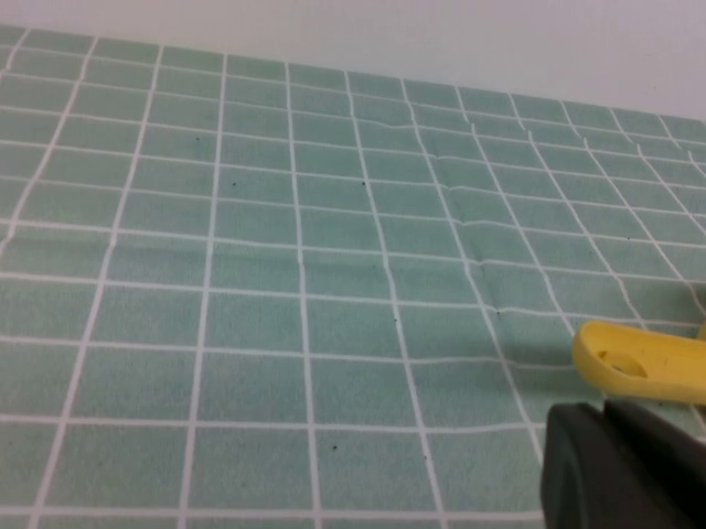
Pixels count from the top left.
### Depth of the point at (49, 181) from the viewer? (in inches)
15.6 inches

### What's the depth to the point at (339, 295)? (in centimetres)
36.2 centimetres

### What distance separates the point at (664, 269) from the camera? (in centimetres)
44.0 centimetres

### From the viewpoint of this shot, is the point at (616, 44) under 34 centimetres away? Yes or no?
No

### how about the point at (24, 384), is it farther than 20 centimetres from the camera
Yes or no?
Yes

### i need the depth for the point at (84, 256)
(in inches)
13.8 inches

